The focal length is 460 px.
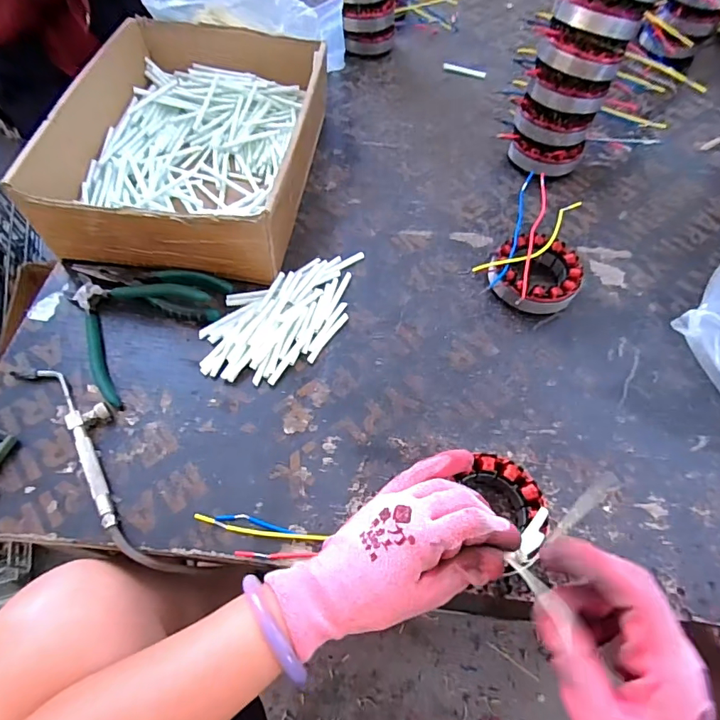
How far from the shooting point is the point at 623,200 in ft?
1.860

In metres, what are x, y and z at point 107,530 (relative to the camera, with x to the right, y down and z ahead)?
(-0.187, 0.126, 0.334)

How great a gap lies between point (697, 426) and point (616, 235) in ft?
0.764

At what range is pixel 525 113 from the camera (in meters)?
0.555

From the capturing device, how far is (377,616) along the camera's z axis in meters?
0.279

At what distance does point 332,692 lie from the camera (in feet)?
2.482

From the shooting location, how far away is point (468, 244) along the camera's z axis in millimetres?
518

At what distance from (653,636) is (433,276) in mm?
351

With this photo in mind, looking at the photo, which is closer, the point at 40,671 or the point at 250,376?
the point at 40,671

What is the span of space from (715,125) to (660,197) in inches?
7.35

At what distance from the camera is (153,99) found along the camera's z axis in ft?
1.845

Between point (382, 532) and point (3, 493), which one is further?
point (3, 493)

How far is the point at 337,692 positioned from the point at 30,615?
64.3 cm

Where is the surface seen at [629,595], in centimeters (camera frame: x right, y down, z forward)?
(13.5, 11.9, 23.5)

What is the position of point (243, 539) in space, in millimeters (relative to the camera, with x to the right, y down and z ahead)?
(-89, 136, 345)

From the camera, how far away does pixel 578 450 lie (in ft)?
1.301

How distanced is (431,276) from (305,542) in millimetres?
291

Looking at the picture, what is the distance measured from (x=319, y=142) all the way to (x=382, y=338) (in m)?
0.314

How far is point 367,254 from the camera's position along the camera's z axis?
50.0cm

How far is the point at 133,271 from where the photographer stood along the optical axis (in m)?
0.455

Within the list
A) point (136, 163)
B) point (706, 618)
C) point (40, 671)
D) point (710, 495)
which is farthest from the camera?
point (136, 163)

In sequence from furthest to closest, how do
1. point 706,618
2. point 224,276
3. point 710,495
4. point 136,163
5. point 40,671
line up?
point 136,163
point 224,276
point 710,495
point 706,618
point 40,671

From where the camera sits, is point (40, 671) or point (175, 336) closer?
point (40, 671)
